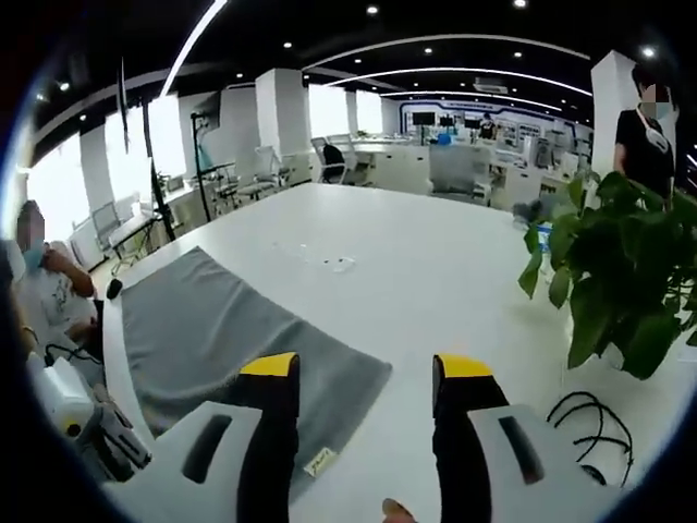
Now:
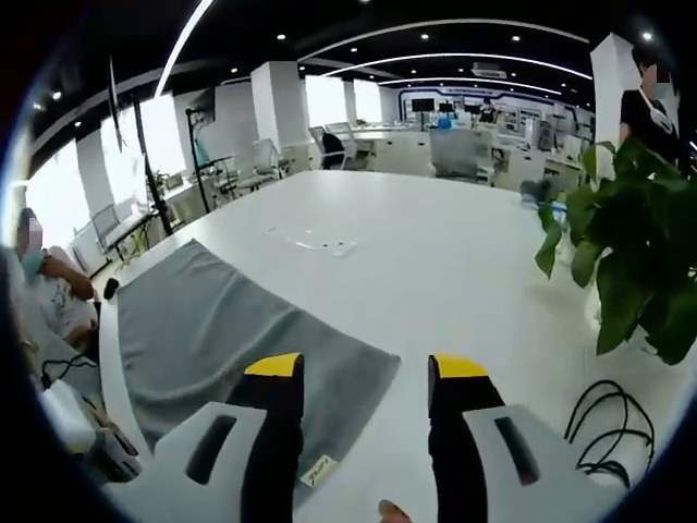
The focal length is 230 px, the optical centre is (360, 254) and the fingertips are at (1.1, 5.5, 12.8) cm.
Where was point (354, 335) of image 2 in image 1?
[350, 345]
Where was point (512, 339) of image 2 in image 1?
[492, 352]
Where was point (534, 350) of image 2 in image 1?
[511, 363]
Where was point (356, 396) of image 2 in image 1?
[353, 398]
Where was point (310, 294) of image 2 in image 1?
[312, 307]
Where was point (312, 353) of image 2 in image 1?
[314, 360]
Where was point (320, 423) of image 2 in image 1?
[321, 422]
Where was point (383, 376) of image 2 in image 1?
[377, 382]
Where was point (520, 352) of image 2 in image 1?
[498, 364]
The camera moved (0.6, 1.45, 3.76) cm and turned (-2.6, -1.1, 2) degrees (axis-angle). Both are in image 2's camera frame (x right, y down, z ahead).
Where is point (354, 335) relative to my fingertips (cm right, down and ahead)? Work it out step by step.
Match in image 1: (350, 345)
Lens distortion: small
Without the rotation = (350, 345) rotated by (2.6, 1.1, -2) degrees = (357, 333)
Shift in x = 357 - 354 = 3 px, too small to triangulate
Estimated depth ~ 28.6 cm
Right of the camera ~ -0.8 cm
Down from the camera ~ 10.5 cm
From the fingertips = (right, down, depth) - fingertips = (-0.8, 10.5, 28.6) - (1.1, 5.5, 12.8) = (-1.9, 5.0, 15.8) cm
Between the fingers? no
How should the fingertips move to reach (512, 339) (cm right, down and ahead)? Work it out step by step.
Match in image 1: (492, 352)
Lens distortion: too large to triangulate
Estimated depth ~ 24.0 cm
Right of the camera ~ 20.1 cm
Down from the camera ~ 11.2 cm
From the fingertips = (right, down, depth) - fingertips = (20.1, 11.2, 24.0) - (1.1, 5.5, 12.8) = (19.0, 5.7, 11.2) cm
Between the fingers? no
